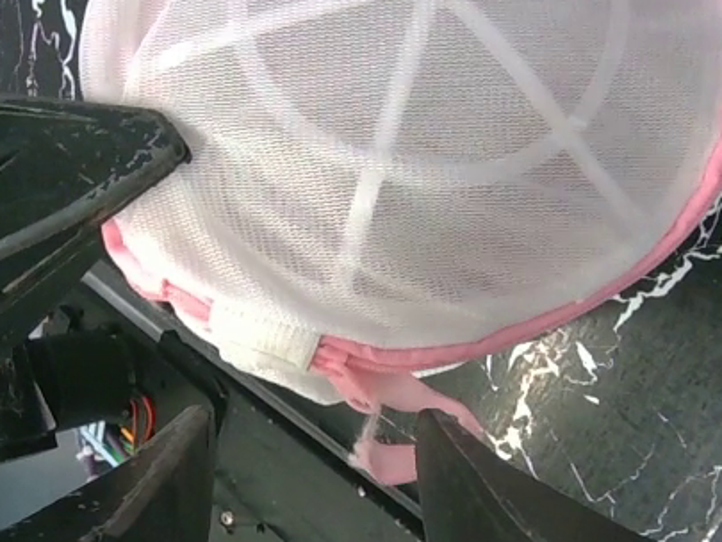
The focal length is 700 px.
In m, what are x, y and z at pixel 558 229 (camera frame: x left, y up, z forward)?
(-0.044, 0.009, 0.161)

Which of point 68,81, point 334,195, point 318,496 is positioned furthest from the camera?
point 68,81

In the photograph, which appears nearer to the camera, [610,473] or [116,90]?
[116,90]

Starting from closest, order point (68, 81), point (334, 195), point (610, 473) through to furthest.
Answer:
point (334, 195) < point (610, 473) < point (68, 81)

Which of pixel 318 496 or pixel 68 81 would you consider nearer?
pixel 318 496

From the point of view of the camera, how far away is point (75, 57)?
1.596 ft

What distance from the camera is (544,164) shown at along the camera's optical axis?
15.4cm

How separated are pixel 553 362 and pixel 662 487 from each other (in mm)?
62

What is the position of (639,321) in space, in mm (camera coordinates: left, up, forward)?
(-105, -20, 270)

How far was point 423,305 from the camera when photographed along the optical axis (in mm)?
155

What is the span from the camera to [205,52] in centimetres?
14.9

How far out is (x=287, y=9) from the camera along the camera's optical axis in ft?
0.481

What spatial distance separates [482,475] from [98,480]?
2.24 inches

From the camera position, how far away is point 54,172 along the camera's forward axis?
151mm

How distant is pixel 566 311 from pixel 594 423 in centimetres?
13.0

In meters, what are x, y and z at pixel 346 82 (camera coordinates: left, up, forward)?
(0.003, 0.038, 0.145)

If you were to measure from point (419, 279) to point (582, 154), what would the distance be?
44 mm

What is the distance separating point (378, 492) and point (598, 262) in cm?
22.3

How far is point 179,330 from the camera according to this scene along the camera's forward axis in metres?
0.444

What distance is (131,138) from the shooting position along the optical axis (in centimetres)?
14.9

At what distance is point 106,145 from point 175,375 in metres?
0.303

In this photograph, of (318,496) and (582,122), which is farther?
(318,496)

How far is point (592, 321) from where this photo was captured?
0.922 ft
